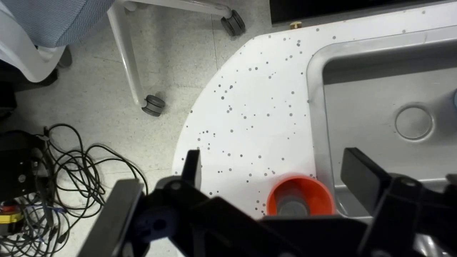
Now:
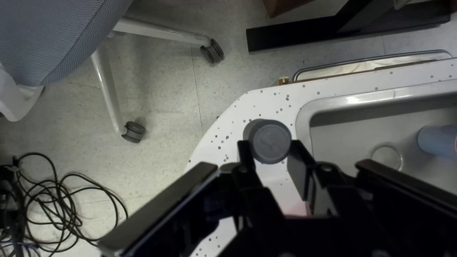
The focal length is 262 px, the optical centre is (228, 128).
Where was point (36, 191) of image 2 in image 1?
[64, 160]
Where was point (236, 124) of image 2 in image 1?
[241, 73]
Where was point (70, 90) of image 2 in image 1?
[95, 64]
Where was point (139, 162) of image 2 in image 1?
[158, 136]
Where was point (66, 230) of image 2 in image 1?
[91, 198]
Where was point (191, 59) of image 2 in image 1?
[211, 32]
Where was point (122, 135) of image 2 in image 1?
[143, 107]
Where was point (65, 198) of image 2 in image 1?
[90, 168]
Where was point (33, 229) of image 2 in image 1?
[62, 195]
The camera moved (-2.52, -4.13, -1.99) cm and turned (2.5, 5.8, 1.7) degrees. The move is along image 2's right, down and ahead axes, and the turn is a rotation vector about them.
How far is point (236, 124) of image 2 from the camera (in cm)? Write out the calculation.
In image 1: (241, 73)
Lens distortion: small
With the camera's turn undone = (241, 73) rotated by (-2.5, -5.8, -1.7) degrees = (213, 85)
Disparity in y = 85 − 124 = -39 px
Pixels from centre = 85 − 128 = -43 px
Depth = (focal length × move down − pixels from centre × move ahead) / disparity = (262 × (-4.13) − (-43) × (-1.99)) / (-39) = (-1082.06 − 85.57) / (-39) = -1167.63 / (-39) = 29.9 cm
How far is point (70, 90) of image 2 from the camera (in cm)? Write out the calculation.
In image 1: (95, 64)
Lens distortion: small
With the camera's turn undone = (95, 64) rotated by (-2.5, -5.8, -1.7) degrees = (59, 77)
Disparity in y = 77 − 90 = -13 px
Pixels from centre = 77 − 128 = -51 px
Depth = (focal length × move down − pixels from centre × move ahead) / disparity = (262 × (-4.13) − (-51) × (-1.99)) / (-13) = (-1082.06 − 101.49) / (-13) = -1183.55 / (-13) = 91.0 cm
